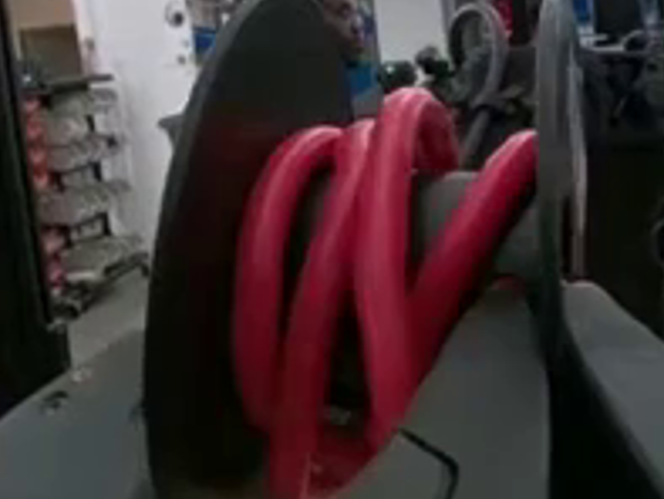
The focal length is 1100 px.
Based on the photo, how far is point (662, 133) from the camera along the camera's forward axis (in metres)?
0.456

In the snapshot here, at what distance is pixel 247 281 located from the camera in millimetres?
116

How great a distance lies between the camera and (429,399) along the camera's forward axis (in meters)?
0.079

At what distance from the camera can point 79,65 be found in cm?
578.6

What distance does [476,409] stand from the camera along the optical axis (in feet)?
0.251

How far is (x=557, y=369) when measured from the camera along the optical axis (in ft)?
0.282

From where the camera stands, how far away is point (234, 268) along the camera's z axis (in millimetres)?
118

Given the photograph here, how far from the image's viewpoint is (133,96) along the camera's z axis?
5.648 meters

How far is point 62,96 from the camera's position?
228.72 inches
